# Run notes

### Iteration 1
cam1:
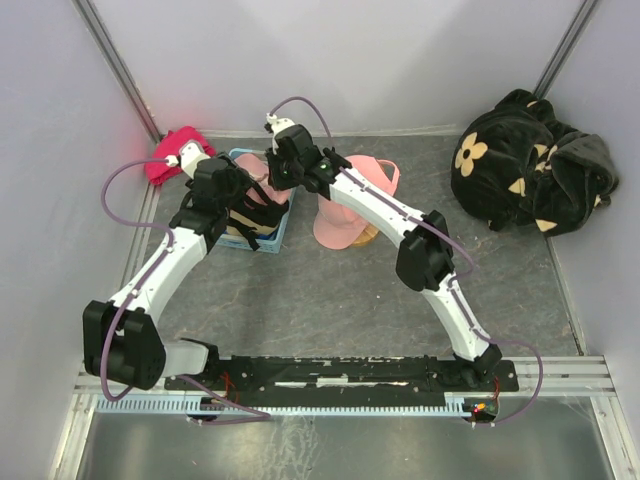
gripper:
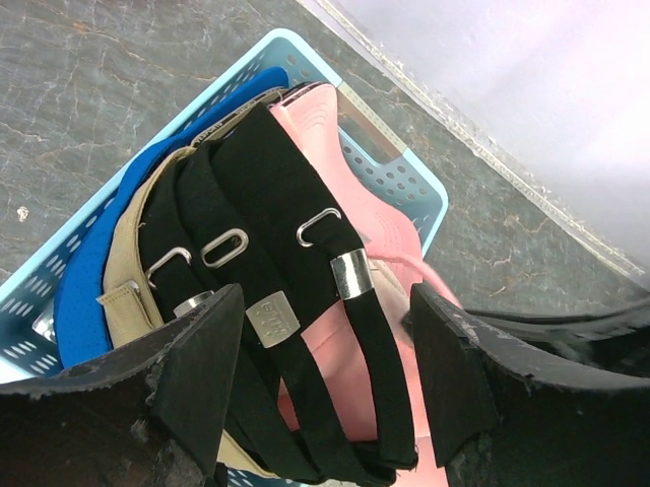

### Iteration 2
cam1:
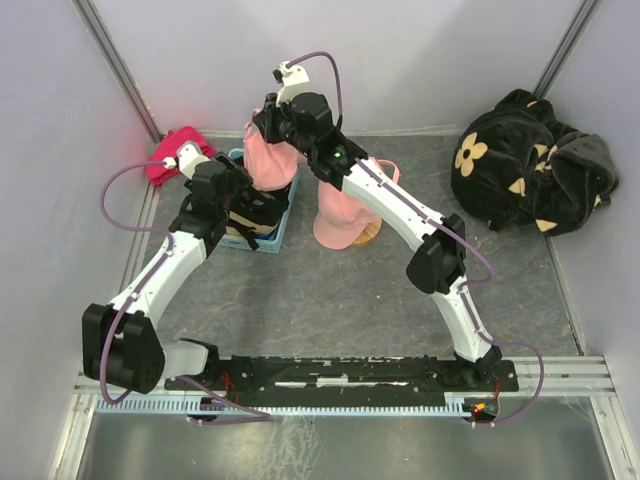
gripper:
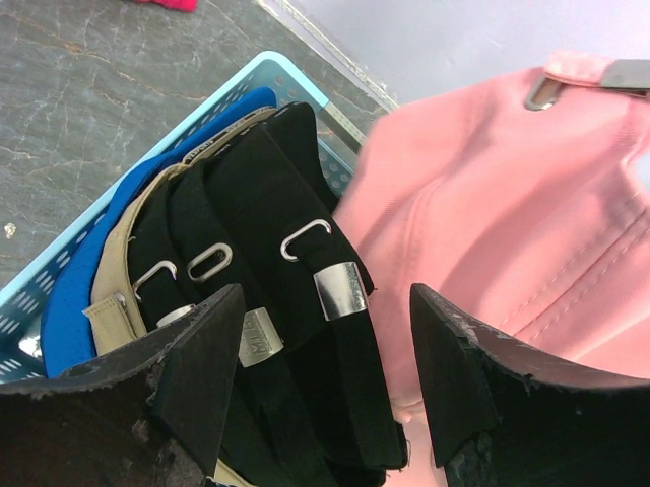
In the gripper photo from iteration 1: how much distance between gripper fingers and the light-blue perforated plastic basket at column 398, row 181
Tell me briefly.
Something like 9.6 in.

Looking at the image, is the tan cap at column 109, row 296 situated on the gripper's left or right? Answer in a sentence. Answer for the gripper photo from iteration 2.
I'm going with left.

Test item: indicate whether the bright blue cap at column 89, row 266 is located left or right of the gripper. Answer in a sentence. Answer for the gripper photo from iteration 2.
I'm going with left.

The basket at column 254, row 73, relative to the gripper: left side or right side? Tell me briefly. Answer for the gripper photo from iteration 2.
Should be left.

